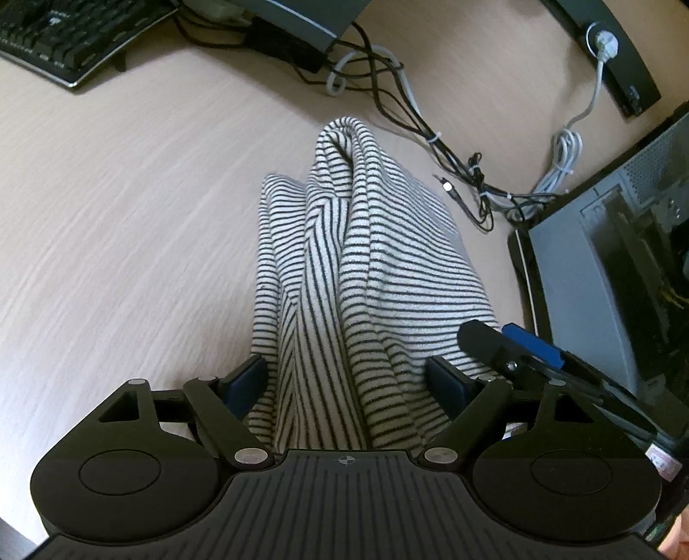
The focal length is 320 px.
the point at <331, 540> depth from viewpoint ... 4cm
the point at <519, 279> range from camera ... 39cm
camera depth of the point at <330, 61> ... 32cm
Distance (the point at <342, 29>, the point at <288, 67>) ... 17cm
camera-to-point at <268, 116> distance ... 25cm
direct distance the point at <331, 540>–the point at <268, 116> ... 29cm
